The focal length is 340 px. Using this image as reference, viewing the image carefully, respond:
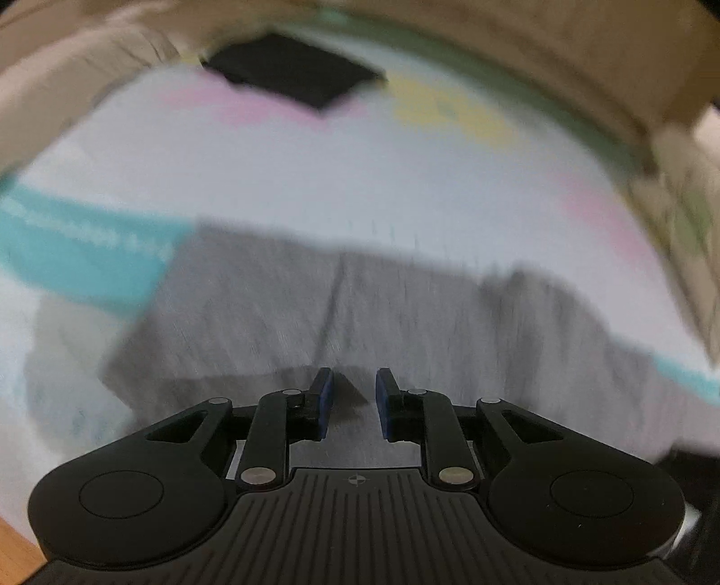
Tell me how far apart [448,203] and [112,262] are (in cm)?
32.9

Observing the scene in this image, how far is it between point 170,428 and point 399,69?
76.1cm

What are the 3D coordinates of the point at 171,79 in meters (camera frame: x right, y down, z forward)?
(-0.294, -0.347, 0.374)

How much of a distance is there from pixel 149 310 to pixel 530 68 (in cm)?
128.0

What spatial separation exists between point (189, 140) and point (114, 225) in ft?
0.459

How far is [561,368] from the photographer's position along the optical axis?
256mm

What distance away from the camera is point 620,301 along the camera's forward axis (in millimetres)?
366

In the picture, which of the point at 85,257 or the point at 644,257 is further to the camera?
the point at 644,257

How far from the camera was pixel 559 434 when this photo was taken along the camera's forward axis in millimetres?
70

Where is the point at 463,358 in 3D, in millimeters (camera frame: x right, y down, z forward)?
(75, 41, 235)

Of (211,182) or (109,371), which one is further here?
(211,182)

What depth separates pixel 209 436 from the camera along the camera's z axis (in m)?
0.074

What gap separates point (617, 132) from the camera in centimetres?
91.5

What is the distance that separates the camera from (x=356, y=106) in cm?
42.8

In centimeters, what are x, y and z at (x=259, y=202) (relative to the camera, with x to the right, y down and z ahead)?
(-8.8, -8.8, 27.5)

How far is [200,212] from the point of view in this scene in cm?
25.1

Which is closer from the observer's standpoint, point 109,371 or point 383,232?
point 109,371

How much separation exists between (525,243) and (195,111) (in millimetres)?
435

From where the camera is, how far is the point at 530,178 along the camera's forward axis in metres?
0.465

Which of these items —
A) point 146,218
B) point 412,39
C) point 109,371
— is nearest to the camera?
point 109,371

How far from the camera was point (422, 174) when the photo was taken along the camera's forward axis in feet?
1.205

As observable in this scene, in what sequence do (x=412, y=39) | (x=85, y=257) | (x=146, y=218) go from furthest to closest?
(x=412, y=39) > (x=146, y=218) > (x=85, y=257)

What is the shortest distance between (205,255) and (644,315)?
0.567m
